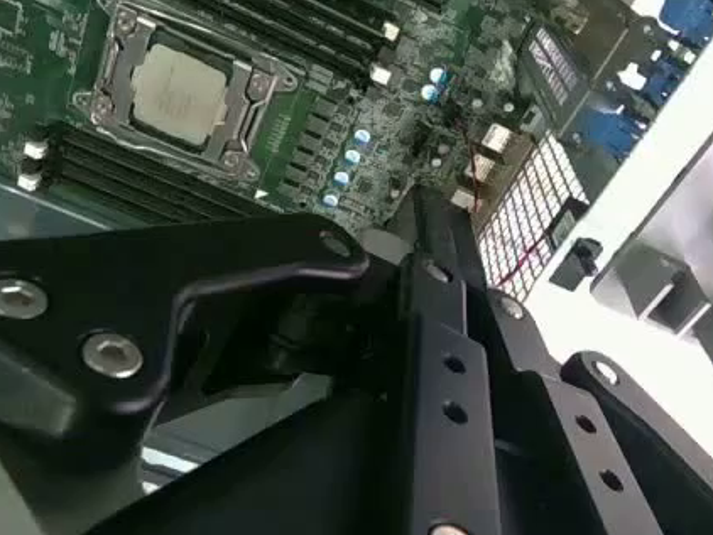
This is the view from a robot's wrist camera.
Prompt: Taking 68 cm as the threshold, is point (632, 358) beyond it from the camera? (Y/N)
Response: N

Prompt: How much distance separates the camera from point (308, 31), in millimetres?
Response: about 324 mm

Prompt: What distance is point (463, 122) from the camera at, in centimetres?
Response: about 34.2 cm

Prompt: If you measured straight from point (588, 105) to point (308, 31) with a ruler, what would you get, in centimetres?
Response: about 15.5 cm

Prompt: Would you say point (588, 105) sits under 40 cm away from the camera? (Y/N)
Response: Y

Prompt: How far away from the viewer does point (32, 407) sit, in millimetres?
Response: about 70 mm

